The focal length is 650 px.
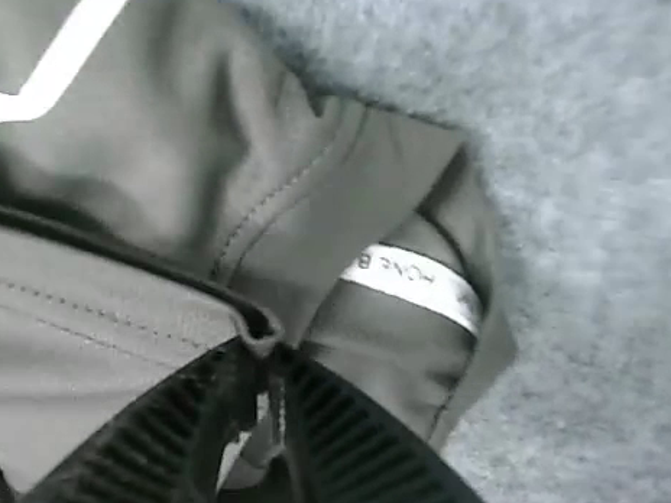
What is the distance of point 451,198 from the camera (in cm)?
15.3

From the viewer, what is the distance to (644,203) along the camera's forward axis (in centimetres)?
15.8

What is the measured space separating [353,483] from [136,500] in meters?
0.031

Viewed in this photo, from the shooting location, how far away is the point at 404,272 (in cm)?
15.4

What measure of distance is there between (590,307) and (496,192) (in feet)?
0.141

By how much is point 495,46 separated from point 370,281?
5.7cm

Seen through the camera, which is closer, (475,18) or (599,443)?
(475,18)

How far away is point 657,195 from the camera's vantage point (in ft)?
0.514

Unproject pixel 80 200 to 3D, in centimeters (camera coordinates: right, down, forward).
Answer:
(-6.1, -1.2, 15.5)

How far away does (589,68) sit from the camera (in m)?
0.142

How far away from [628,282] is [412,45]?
82 mm

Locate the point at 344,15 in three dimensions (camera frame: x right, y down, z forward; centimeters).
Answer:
(0.2, -4.9, 13.9)

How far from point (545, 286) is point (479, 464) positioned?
0.235 ft

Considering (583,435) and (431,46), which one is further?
(583,435)

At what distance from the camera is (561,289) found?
0.173 meters

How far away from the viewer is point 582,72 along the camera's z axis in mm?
143

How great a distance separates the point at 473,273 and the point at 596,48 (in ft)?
0.180

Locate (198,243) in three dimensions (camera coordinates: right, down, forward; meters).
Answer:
(-0.032, -0.002, 0.154)

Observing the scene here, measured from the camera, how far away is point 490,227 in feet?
0.524

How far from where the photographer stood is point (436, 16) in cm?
13.8
